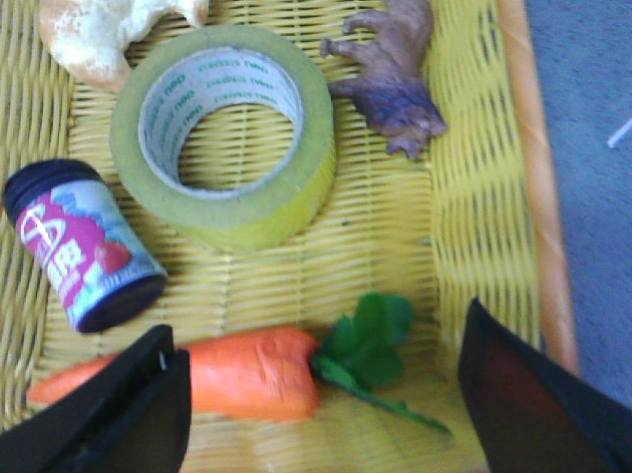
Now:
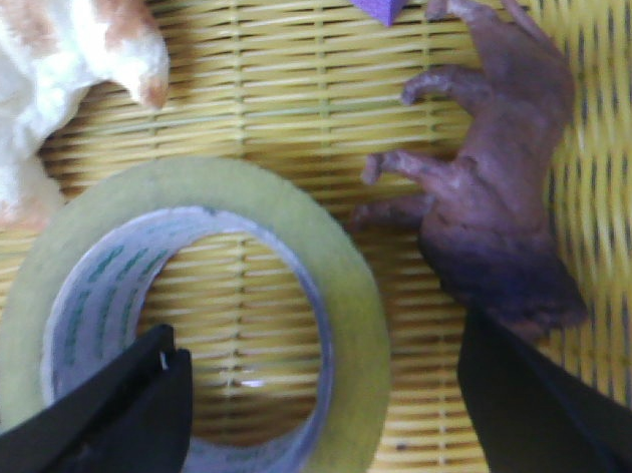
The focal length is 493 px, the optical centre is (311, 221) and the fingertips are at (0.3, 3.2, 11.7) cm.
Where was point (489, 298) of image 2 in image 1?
[389, 112]
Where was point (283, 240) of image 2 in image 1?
[276, 60]
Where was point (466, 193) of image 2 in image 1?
[375, 56]
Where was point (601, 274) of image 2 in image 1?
[451, 105]
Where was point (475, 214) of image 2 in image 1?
[380, 66]
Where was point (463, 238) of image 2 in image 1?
[374, 78]
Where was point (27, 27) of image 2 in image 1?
out of view
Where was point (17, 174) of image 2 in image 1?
[116, 54]
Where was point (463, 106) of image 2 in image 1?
[376, 29]
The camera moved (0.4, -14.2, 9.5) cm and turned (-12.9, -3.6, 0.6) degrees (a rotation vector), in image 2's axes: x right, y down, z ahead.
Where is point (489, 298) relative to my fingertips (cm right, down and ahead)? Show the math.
In image 1: (389, 112)
Lens distortion: small
With the camera's turn undone = (389, 112) rotated by (12.9, 3.6, -0.6) degrees = (427, -16)
Disparity in y = -16 - 298 = -314 px
Pixels from centre = -16 - 221 = -237 px
Depth = (focal length * move down - pixels from centre * move ahead) / disparity = (493 * (-14.2) - (-237) * 9.5) / (-314) = (-7000.6 - (-2251.5)) / (-314) = -4749.1 / (-314) = 15.1 cm
Right of the camera = (x - centre x) * depth / focal length = (489 - 311) * 15.1 / 493 = 5.5 cm
Down from the camera = (y - centre y) * depth / focal length = (298 - 221) * 15.1 / 493 = 2.4 cm
From the fingertips = (right, down, depth) - fingertips = (5.5, 2.4, 15.1) - (0.3, 3.2, 11.7) = (5.2, -0.8, 3.4) cm
Would closing now pinch that exact spot? no
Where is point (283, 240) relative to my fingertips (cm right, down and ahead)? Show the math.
In image 1: (276, 60)
Lens distortion: small
With the camera's turn undone = (276, 60) rotated by (12.9, 3.6, -0.6) degrees = (303, -74)
Disparity in y = -74 - 240 = -314 px
Pixels from centre = -74 - 221 = -295 px
Depth = (focal length * move down - pixels from centre * move ahead) / disparity = (493 * (-14.2) - (-295) * 9.5) / (-314) = (-7000.6 - (-2802.5)) / (-314) = -4198.1 / (-314) = 13.4 cm
Right of the camera = (x - centre x) * depth / focal length = (283 - 311) * 13.4 / 493 = -0.8 cm
Down from the camera = (y - centre y) * depth / focal length = (240 - 221) * 13.4 / 493 = 0.5 cm
From the fingertips = (right, down, depth) - fingertips = (-0.8, 0.5, 13.4) - (0.3, 3.2, 11.7) = (-1.1, -2.7, 1.7) cm
Would closing now pinch that exact spot? no
